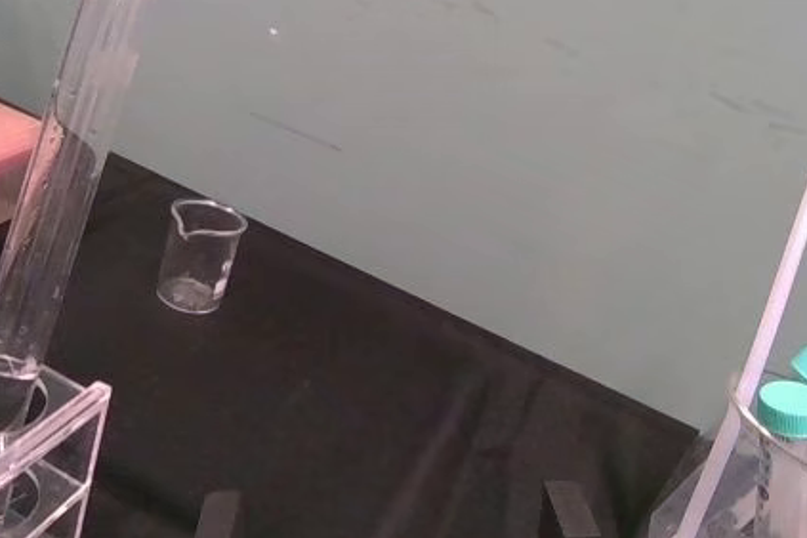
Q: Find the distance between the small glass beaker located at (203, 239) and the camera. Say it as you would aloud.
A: Thirty-seven centimetres.
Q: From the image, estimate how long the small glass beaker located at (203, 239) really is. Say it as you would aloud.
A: Six centimetres.
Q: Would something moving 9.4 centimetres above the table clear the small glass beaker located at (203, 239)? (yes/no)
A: Yes.
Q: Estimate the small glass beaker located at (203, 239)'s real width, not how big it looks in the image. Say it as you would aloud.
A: Four centimetres.
